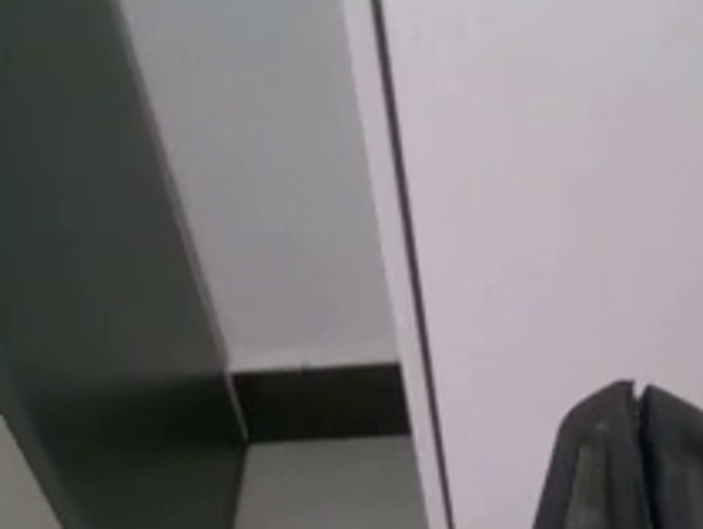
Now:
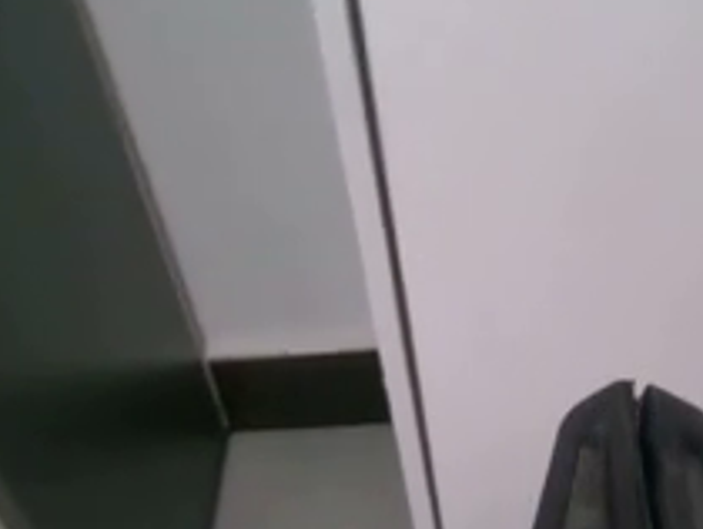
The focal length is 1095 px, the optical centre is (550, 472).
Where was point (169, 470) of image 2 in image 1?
[193, 471]
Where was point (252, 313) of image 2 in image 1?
[274, 324]
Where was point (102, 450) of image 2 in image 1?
[133, 443]
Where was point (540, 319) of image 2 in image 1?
[540, 304]
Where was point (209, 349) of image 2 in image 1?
[231, 362]
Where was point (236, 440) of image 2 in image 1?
[254, 450]
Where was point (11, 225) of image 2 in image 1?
[58, 229]
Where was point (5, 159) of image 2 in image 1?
[54, 169]
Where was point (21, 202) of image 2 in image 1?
[67, 209]
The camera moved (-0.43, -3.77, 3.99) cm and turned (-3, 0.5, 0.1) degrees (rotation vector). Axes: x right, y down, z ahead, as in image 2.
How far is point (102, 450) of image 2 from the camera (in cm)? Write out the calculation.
In image 1: (133, 443)
Lens distortion: small
Without the rotation = (133, 443) rotated by (3, -0.5, -0.1) degrees = (121, 386)
Disparity in y = 386 − 450 = -64 px
Pixels from centre = 386 − 472 = -86 px
Depth = (focal length × move down − pixels from centre × move ahead) ÷ disparity = (1095 × (-3.77) − (-86) × 3.99) ÷ (-64) = (-4128.15 − (-343.14)) ÷ (-64) = -3785.01 ÷ (-64) = 59.1 cm
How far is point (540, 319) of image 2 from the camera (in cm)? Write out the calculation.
In image 1: (540, 304)
Lens distortion: small
Without the rotation = (540, 304) rotated by (3, -0.5, -0.1) degrees = (530, 245)
Disparity in y = 245 − 319 = -74 px
Pixels from centre = 245 − 472 = -227 px
Depth = (focal length × move down − pixels from centre × move ahead) ÷ disparity = (1095 × (-3.77) − (-227) × 3.99) ÷ (-74) = (-4128.15 − (-905.73)) ÷ (-74) = -3222.42 ÷ (-74) = 43.5 cm
